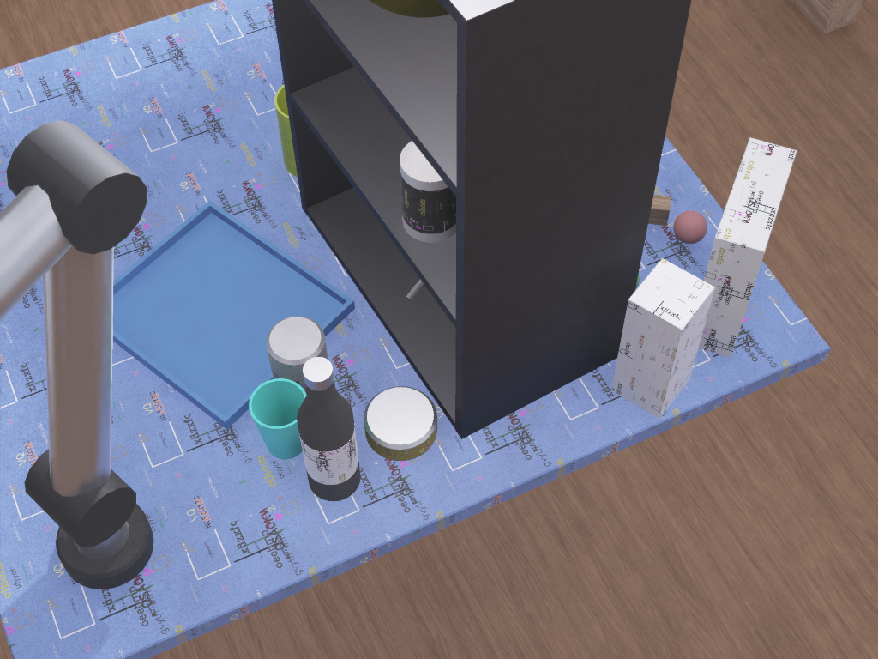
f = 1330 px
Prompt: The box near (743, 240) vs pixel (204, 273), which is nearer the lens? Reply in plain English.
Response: That would be the box near (743, 240).

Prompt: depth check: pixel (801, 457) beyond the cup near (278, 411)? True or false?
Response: True.

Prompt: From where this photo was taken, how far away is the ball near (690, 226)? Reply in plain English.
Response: That's 5.5 feet.

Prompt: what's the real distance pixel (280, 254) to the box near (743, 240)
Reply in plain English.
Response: Estimated: 1.9 feet.

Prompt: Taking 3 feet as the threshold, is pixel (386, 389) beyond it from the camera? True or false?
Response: True.

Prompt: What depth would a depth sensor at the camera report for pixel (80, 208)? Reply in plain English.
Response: Around 3.4 feet.

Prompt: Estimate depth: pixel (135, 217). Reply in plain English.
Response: Looks like 3.6 feet.

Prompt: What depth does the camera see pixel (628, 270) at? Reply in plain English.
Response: It's 4.8 feet away.

